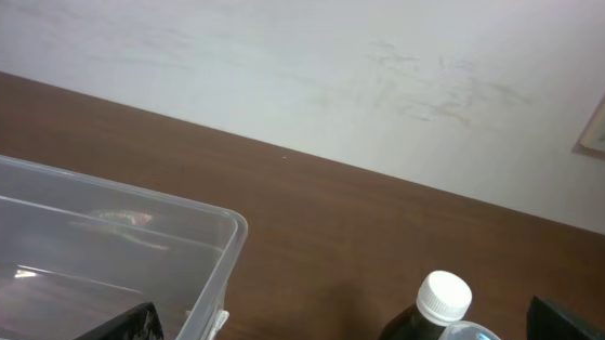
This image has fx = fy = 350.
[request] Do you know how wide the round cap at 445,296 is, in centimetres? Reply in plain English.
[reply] For the round cap at 445,296, the width is 3.0 centimetres.
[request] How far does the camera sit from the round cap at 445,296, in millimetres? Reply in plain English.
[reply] From the viewpoint of this photo, the round cap at 445,296 is 213 millimetres away.
